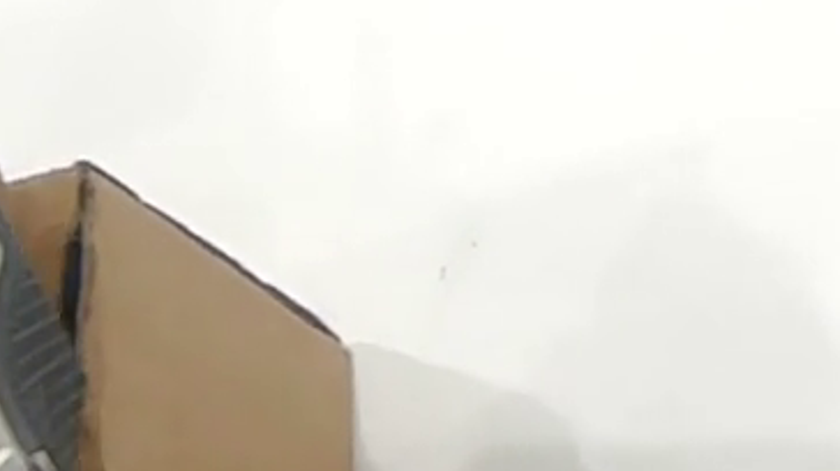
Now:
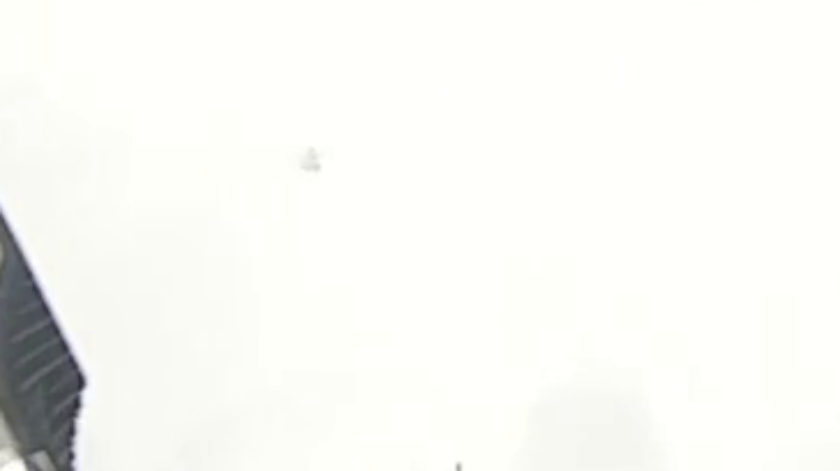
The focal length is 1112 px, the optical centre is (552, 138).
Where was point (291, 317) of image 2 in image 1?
out of view
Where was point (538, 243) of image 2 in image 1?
out of view
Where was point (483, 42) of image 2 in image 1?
out of view
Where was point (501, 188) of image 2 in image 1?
out of view
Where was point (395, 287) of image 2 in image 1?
out of view
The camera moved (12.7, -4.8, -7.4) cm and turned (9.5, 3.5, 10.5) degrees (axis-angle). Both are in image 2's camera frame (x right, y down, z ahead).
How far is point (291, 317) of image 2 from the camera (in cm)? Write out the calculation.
In image 1: out of view, so can't triangulate
Estimated depth ≈ 29.4 cm
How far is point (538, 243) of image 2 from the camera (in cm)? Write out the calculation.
In image 1: out of view, so can't triangulate
Estimated depth ≈ 28.8 cm
